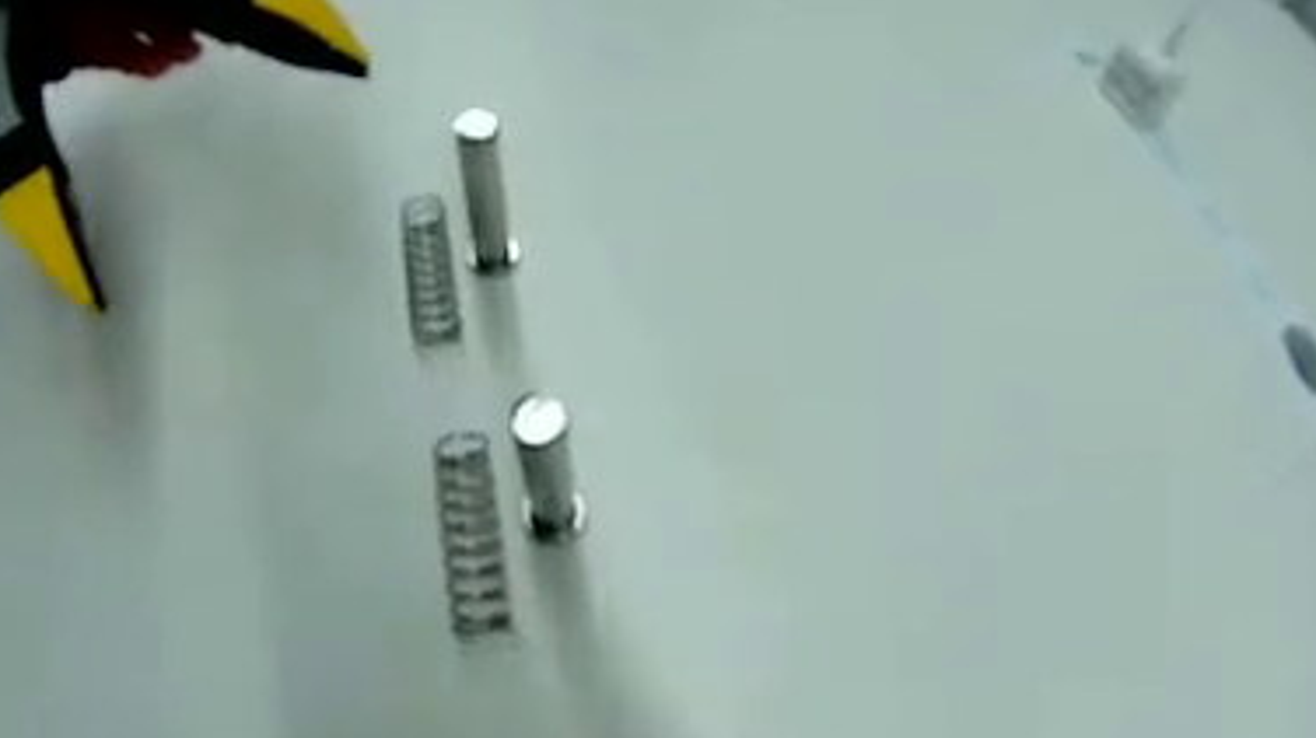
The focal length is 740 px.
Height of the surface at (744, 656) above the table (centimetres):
0.0
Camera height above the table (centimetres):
18.6
